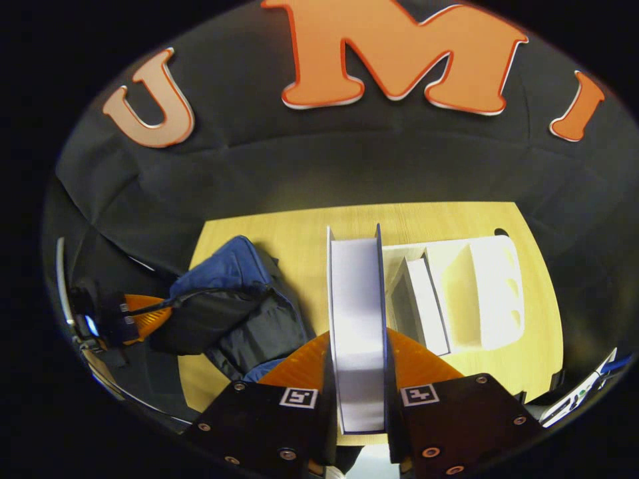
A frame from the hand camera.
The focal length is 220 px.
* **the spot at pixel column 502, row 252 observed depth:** 286 millimeters
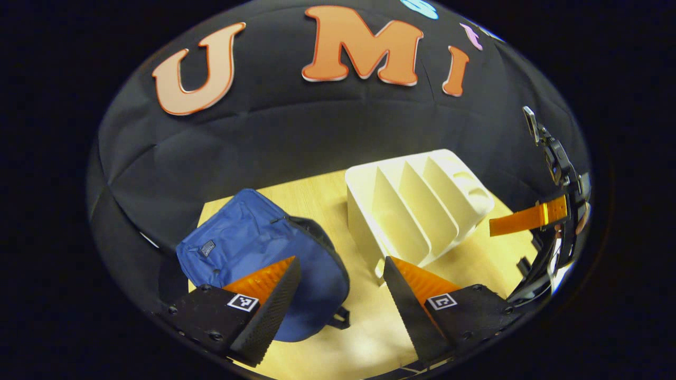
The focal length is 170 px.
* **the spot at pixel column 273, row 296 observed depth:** 79 millimeters
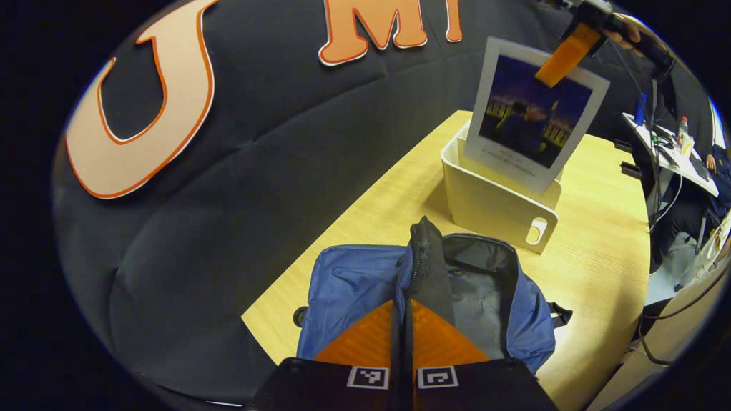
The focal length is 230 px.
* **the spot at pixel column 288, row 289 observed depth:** 480 millimeters
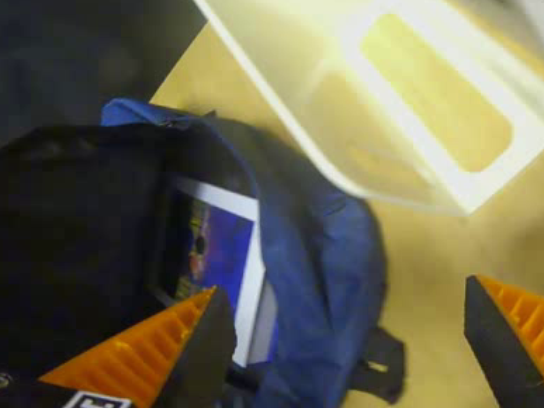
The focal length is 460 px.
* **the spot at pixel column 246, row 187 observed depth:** 358 millimeters
